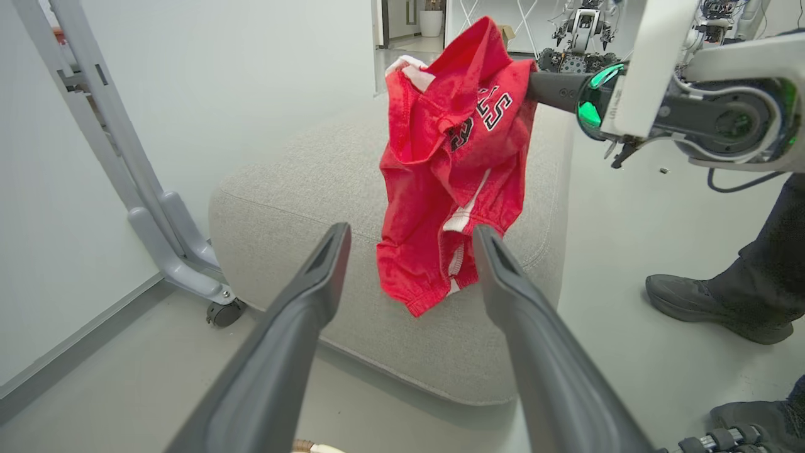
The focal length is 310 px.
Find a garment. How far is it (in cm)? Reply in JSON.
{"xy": [460, 106], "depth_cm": 23.0}
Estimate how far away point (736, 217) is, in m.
0.975
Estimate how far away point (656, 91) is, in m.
0.163
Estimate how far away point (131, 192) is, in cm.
58.6
